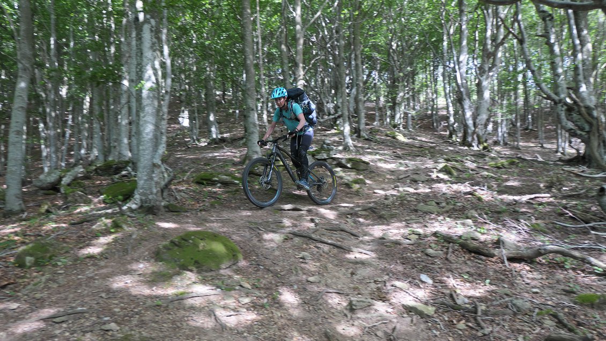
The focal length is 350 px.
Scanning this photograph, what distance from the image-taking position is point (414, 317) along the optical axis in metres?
3.89

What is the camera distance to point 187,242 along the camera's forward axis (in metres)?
4.57

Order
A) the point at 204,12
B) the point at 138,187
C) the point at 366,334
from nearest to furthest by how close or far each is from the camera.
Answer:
1. the point at 366,334
2. the point at 138,187
3. the point at 204,12

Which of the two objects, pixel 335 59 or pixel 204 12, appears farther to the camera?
pixel 335 59

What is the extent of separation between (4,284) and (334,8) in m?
17.1

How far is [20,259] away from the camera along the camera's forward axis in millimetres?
4133

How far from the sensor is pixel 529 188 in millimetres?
8891

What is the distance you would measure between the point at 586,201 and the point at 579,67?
18.6ft

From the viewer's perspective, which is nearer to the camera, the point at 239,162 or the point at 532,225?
the point at 532,225

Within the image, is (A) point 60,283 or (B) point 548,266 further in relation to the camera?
(B) point 548,266

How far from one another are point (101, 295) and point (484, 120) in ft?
56.3

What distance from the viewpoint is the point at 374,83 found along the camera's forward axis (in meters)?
27.8

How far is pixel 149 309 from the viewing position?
3.43 meters

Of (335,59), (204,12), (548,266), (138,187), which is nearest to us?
(548,266)

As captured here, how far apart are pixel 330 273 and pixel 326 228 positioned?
4.87 feet

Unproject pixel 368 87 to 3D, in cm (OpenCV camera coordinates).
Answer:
(545, -698, 2889)

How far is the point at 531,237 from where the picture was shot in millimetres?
5719

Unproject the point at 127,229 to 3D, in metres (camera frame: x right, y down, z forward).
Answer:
(-2.60, 0.87, 5.13)

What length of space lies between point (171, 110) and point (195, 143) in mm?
17121

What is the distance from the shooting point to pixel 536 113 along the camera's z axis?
1272 inches

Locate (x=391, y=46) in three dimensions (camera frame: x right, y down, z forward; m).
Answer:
(5.92, -8.34, 23.19)

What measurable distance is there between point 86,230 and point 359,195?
5926 millimetres

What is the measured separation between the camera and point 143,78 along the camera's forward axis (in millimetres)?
5801
